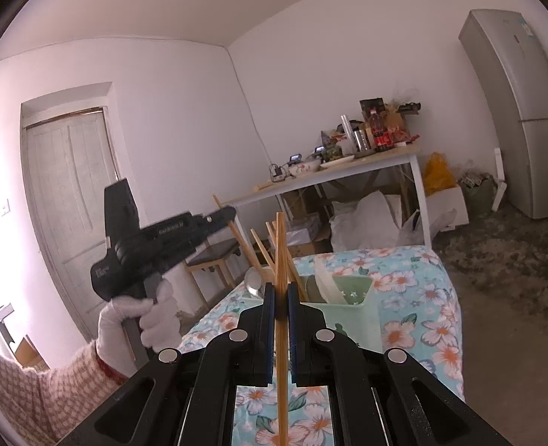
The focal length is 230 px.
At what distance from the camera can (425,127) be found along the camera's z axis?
5.026 feet

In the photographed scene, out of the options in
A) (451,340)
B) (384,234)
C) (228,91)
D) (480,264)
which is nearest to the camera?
(451,340)

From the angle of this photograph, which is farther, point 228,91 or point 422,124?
point 228,91

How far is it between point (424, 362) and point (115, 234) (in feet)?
1.30

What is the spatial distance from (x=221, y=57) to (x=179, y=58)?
668 mm

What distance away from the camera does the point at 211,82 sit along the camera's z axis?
213.3cm

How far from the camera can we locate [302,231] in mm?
1423

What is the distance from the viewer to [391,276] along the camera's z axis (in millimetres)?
417

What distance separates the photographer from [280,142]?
2.44m

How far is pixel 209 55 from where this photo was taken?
6.975 ft

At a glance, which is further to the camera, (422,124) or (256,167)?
(256,167)

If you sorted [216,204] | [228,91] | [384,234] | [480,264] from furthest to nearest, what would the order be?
[228,91], [216,204], [384,234], [480,264]

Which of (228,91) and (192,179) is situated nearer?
(192,179)

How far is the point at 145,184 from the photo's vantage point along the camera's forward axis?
153.2cm

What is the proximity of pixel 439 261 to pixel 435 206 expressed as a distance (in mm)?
1176

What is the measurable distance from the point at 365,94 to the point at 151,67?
1978 millimetres

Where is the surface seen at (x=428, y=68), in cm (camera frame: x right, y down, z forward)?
(129.5, -135.3, 132.1)

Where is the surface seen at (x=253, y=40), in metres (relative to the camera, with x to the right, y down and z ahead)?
(-0.275, -2.200, 2.141)

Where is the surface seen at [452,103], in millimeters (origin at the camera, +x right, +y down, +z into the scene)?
(1481, -1033, 1313)

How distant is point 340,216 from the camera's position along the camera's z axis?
1.44 m

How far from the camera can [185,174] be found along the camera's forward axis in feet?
5.93

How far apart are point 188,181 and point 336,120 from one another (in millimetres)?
1445

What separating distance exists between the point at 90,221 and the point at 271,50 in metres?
2.44
